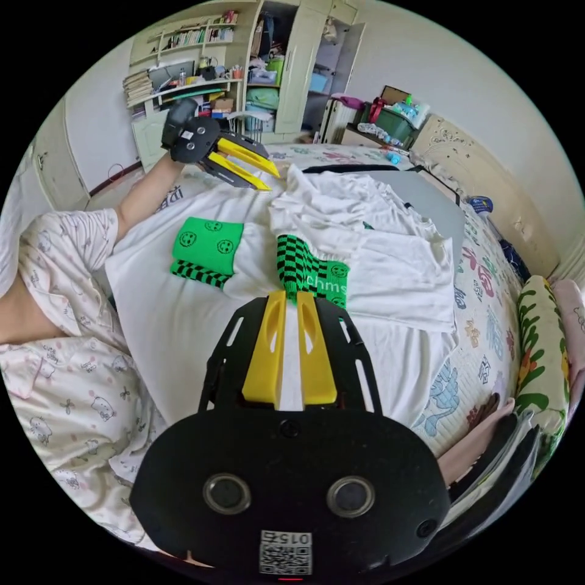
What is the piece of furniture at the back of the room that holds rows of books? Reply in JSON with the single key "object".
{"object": "bookshelf"}

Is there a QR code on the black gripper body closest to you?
Yes, there is a QR code label on it.

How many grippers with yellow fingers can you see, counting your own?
Two grippers

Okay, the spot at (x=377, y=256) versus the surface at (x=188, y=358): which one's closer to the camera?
surface at (x=188, y=358)

